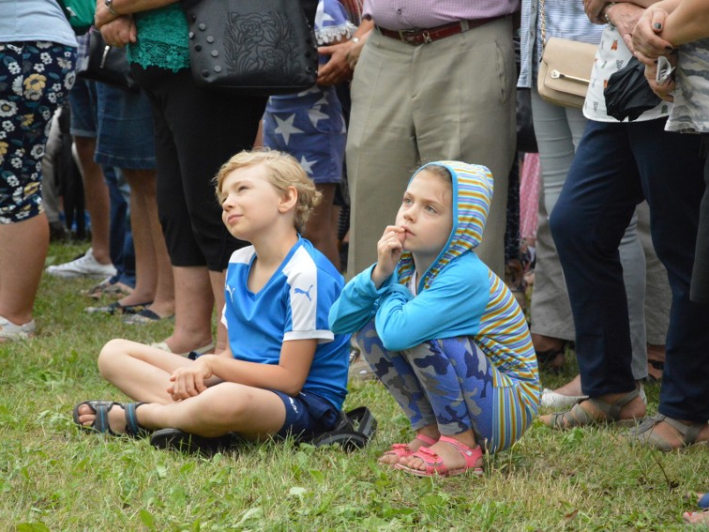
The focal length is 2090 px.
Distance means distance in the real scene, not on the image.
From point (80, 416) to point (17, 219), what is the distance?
9.53ft

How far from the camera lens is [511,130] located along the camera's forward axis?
8.09m

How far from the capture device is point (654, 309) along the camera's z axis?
8.67m

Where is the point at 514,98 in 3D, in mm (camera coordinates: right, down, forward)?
(618, -646, 8084)

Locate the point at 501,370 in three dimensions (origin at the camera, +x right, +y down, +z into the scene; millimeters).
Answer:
(421, 299, 5998)

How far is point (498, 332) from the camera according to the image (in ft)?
19.3

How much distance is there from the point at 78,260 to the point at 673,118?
9075 millimetres

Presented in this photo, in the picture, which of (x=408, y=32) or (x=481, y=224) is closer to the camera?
(x=481, y=224)

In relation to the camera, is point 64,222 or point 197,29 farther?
point 64,222

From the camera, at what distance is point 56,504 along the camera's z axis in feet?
17.2

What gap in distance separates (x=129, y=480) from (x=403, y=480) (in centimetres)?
74

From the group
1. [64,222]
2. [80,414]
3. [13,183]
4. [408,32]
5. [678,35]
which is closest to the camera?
[678,35]

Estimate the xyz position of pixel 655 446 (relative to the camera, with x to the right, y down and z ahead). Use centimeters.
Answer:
(93, 56, 647)

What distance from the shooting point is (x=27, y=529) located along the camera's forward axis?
15.7 feet

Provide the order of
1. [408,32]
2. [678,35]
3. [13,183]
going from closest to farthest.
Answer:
[678,35] → [408,32] → [13,183]

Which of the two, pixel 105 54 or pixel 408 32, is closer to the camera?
pixel 408 32

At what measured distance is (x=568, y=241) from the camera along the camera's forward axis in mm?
6818

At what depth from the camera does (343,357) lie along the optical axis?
665 centimetres

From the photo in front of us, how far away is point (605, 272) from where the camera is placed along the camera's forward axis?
6.89 meters

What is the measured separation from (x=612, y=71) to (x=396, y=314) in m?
1.35

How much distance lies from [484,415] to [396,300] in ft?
1.35

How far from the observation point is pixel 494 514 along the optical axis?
5.15 m

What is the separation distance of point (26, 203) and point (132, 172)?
1569 millimetres
